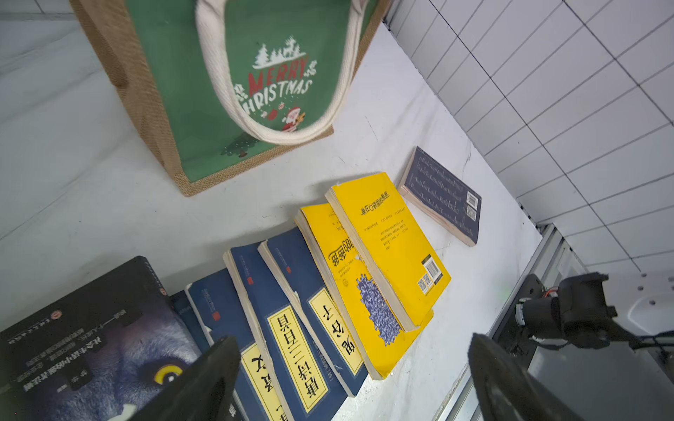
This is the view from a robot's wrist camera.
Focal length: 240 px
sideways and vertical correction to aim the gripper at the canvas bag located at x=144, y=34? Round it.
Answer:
About 0.12 m left and 0.11 m up.
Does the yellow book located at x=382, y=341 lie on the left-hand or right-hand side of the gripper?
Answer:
The yellow book located at x=382, y=341? right.
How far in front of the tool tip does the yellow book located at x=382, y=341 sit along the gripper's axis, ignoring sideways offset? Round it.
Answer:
Something like 0.13 m.
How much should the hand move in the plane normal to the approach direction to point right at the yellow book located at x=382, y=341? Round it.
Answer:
You'd move 0.04 m right and 0.17 m down.
